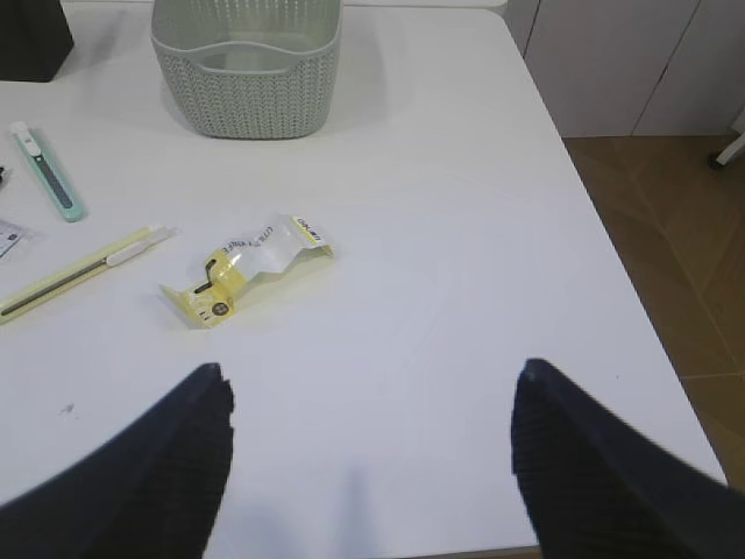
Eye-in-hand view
Operator: Can you tell me the distance from the gripper's fingers to the basket at (262,87)?
A) 38.4 cm
B) 10.7 cm
C) 72.8 cm
D) 20.2 cm
Robot: A
